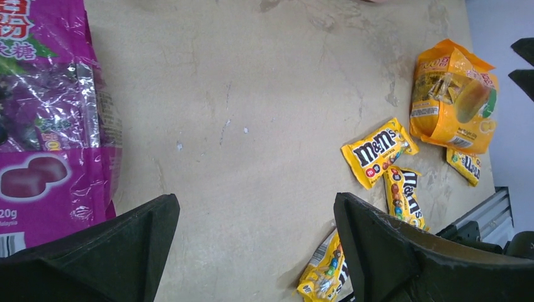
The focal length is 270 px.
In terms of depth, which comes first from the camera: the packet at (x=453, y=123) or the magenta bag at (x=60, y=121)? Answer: The magenta bag is closest.
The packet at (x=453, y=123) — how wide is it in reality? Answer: Something like 13 cm.
